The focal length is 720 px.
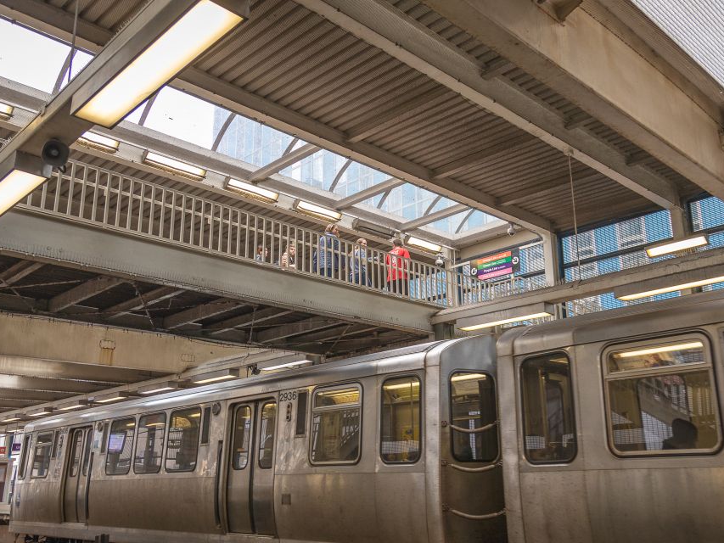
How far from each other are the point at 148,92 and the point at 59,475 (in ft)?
38.5

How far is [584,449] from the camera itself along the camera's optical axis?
261 inches

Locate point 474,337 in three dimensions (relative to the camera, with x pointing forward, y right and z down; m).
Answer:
(8.55, 1.34, 0.78)

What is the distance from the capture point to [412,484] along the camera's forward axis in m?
7.88

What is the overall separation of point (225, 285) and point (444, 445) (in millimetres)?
6123

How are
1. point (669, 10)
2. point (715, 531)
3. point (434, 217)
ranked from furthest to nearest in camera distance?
point (434, 217) > point (669, 10) > point (715, 531)

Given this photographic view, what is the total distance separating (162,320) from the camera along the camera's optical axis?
14.9 m

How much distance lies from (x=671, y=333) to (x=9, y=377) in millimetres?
23566

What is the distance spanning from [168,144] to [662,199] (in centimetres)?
1275

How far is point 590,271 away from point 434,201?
5424mm

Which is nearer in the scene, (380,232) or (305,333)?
(305,333)

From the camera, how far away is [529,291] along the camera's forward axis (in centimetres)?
1522

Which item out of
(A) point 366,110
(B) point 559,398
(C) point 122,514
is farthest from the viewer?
(A) point 366,110

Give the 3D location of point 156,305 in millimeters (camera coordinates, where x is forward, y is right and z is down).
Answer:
(13861, -3985, 650)

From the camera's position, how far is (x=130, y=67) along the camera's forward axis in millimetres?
4787

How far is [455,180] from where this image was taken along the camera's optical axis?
18447mm

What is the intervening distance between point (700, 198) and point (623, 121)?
37.7 feet

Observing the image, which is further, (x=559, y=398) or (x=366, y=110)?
(x=366, y=110)

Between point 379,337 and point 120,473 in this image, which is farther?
point 379,337

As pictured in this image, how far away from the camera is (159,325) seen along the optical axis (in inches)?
587

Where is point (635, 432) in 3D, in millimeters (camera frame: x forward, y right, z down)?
(6351, 2393, 1409)

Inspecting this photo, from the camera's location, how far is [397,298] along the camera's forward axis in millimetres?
15747

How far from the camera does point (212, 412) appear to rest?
10898mm
